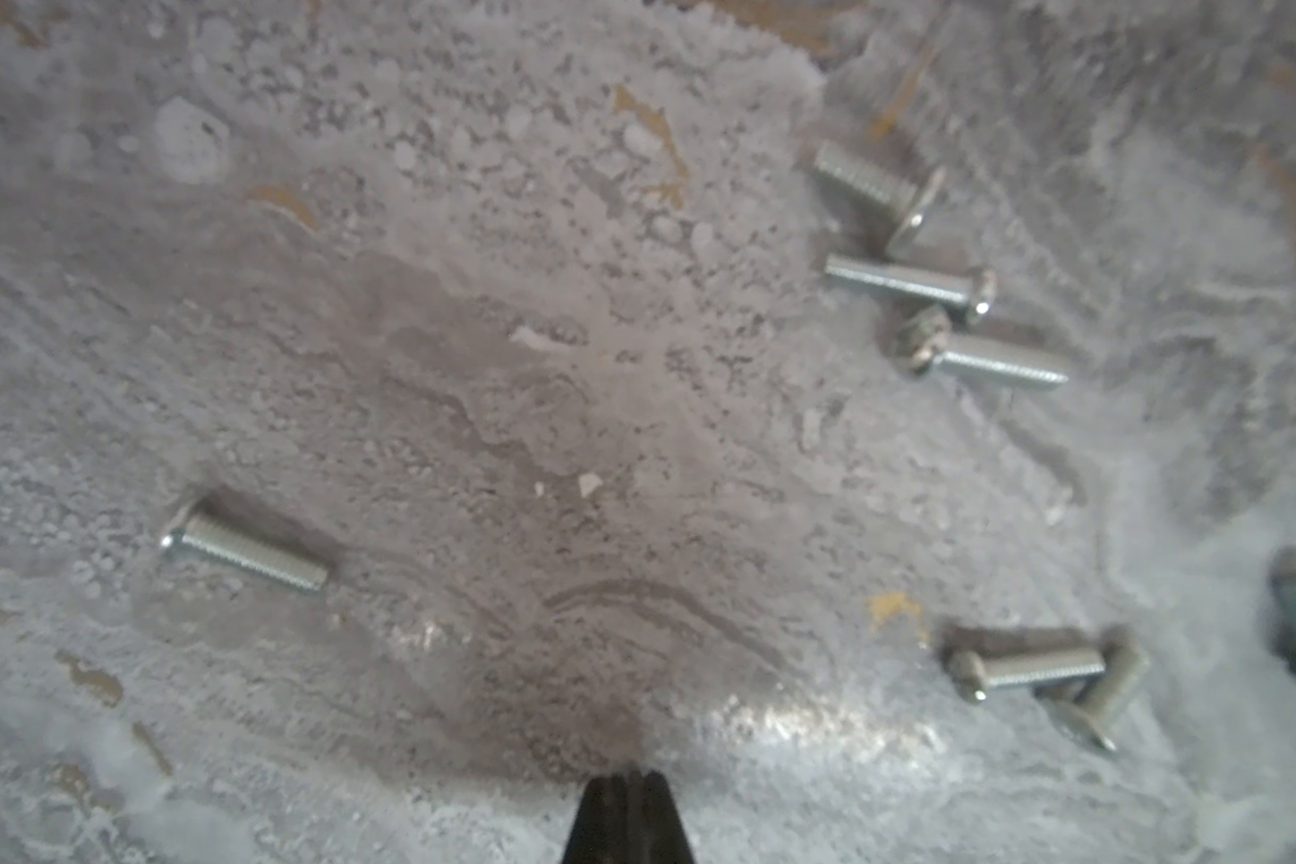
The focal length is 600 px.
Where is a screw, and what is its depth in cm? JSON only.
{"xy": [202, 534], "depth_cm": 9.3}
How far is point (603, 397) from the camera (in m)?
0.088
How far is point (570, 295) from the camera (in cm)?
8.5
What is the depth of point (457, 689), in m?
0.099
